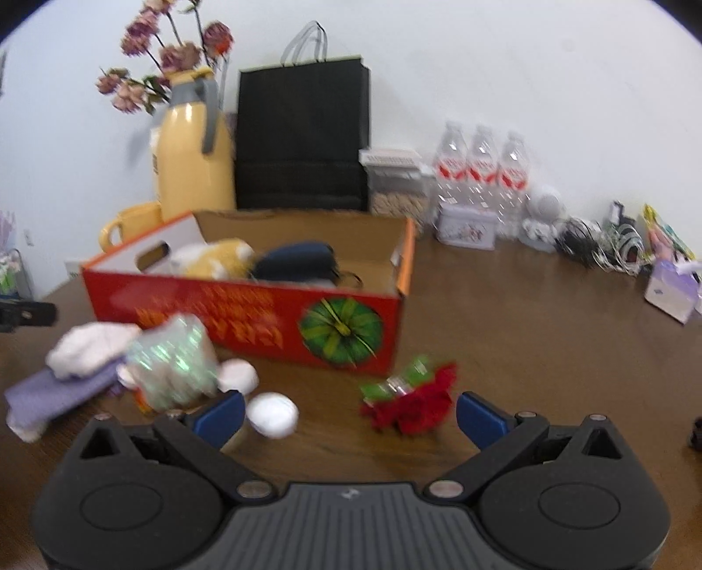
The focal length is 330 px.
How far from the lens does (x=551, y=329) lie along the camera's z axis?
0.307m

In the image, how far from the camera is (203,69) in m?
0.361

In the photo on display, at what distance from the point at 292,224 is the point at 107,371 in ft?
0.975

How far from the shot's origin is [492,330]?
0.304 metres

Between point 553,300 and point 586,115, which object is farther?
point 586,115

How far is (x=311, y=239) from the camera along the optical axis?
16.93 inches

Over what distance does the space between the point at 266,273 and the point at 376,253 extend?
19.9 cm

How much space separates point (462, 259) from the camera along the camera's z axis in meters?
0.477

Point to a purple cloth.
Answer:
(53,395)

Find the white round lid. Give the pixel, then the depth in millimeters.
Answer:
(272, 415), 193 millimeters

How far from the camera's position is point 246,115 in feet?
1.682

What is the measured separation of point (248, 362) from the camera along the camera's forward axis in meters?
0.249

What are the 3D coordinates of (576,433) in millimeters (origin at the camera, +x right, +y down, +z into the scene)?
(61, 32, 69)

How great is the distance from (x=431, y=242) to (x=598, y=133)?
0.480 m

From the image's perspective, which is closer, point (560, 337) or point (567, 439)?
point (567, 439)

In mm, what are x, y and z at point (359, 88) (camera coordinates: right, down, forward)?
(13, -378, 445)

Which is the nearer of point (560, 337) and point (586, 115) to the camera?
point (560, 337)

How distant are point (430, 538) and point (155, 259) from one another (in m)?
0.429

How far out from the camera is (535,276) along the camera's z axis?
17.29 inches
